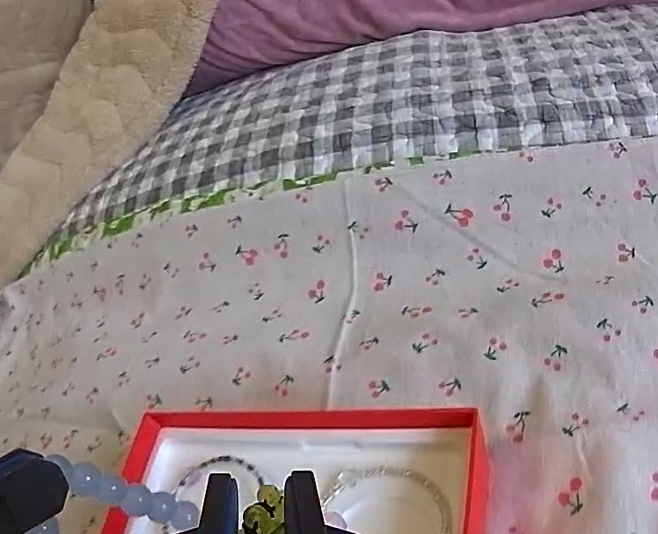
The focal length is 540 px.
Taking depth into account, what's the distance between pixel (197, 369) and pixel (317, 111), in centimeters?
23.6 cm
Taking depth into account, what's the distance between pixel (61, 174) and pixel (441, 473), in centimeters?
53.9 cm
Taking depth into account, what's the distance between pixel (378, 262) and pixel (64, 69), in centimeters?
52.3 cm
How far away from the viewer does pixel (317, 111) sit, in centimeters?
44.5 cm
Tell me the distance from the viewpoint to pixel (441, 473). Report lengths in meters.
0.216 m
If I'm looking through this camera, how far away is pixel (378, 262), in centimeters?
36.0 cm
